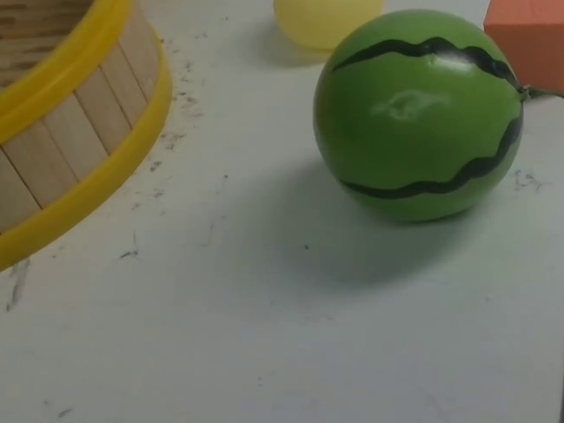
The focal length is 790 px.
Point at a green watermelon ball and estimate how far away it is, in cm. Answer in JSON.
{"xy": [417, 91], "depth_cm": 25.5}
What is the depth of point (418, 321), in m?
0.271
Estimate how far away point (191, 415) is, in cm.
26.0
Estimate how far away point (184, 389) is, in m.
0.268
